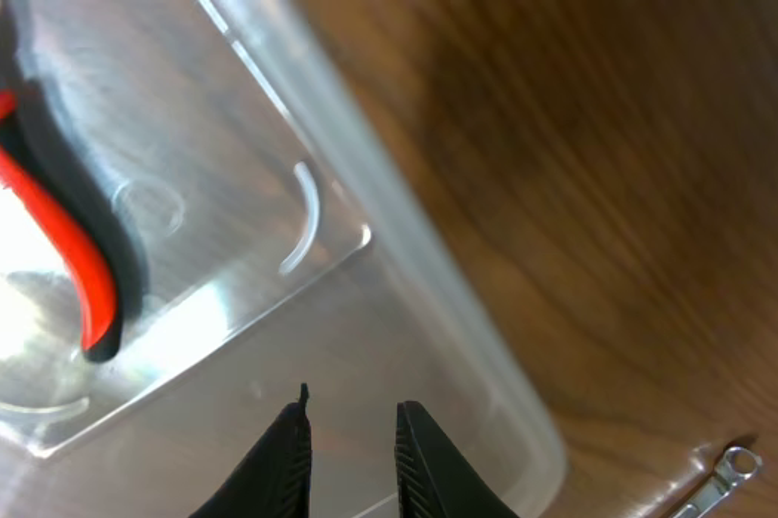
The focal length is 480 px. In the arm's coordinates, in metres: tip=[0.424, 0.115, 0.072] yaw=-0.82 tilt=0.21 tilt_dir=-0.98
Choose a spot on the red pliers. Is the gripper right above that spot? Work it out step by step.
Red pliers: at (18, 170)
Spot straight below the gripper: (302, 260)
Error right in the image ≈ -0.079 m
Error up in the image ≈ 0.037 m
Image right, in the arm's axes = (cos(yaw), sin(yaw)) = (cos(-0.82), sin(-0.82)) = (0.682, -0.731)
Image up, in the arm's axes = (-sin(yaw), cos(yaw)) = (0.731, 0.682)
Move = error right × image right + error up × image up = -0.079 × (0.682, -0.731) + 0.037 × (0.731, 0.682) = (-0.027, 0.083) m
New position = tip + move = (0.424, 0.115) + (-0.027, 0.083) = (0.397, 0.198) m
Distance to move = √((-0.027)² + 0.083²) = 0.087 m
Lined up (within 0.02 m)? 0.087 ≥ 0.02, so no
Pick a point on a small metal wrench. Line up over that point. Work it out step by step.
Small metal wrench: at (732, 472)
Spot straight below the gripper: (302, 260)
Error right in the image ≈ 0.237 m
Error up in the image ≈ -0.151 m
Image right, in the arm's axes = (cos(yaw), sin(yaw)) = (cos(-0.82), sin(-0.82)) = (0.682, -0.731)
Image up, in the arm's axes = (-sin(yaw), cos(yaw)) = (0.731, 0.682)
Move = error right × image right + error up × image up = 0.237 × (0.682, -0.731) + (-0.151) × (0.731, 0.682) = (0.051, -0.276) m
New position = tip + move = (0.424, 0.115) + (0.051, -0.276) = (0.475, -0.161) m
Distance to move = √(0.051² + (-0.276)²) = 0.281 m
Lined up before the move (within 0.02 m)? 0.281 ≥ 0.02, so no
